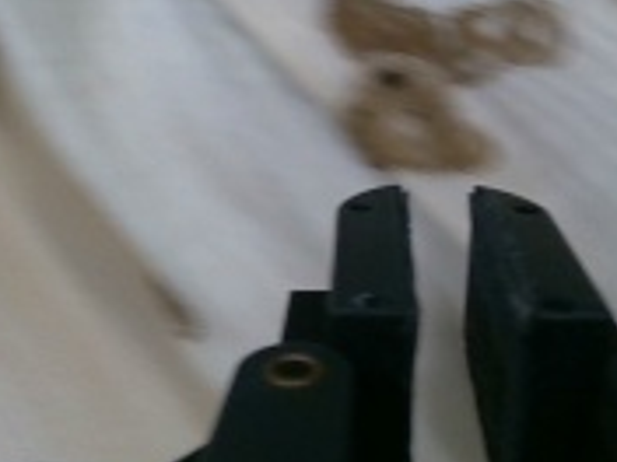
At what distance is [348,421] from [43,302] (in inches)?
5.19

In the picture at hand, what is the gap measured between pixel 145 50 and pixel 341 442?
0.15 metres

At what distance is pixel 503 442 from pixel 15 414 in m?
0.12

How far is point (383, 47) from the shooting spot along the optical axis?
202 mm

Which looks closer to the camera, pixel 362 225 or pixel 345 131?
pixel 362 225

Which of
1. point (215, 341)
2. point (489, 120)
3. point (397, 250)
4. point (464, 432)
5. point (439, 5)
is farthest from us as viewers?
point (439, 5)

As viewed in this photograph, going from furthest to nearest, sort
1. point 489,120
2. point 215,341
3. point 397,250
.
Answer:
point 489,120, point 215,341, point 397,250

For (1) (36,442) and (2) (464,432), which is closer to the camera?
(2) (464,432)

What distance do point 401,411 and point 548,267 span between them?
0.02 m

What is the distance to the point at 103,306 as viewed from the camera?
0.18 metres

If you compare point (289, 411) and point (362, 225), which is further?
point (362, 225)

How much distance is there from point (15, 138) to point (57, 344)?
0.06 m

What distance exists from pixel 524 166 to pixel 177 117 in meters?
0.08

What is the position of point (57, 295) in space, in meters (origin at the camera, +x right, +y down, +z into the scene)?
(-0.057, 0.015, 0.180)

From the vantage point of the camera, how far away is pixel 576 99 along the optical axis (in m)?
0.19

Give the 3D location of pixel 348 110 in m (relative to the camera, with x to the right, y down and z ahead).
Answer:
(0.011, -0.031, 0.193)

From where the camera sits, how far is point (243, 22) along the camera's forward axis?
0.673 feet

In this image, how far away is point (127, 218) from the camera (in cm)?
17.7

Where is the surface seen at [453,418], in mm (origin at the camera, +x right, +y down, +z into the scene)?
(25, 32, 130)

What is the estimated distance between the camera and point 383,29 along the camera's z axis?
204mm

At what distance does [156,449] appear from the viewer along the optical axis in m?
0.16

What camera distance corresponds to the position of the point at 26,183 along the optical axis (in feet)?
0.65

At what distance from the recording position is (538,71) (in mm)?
192
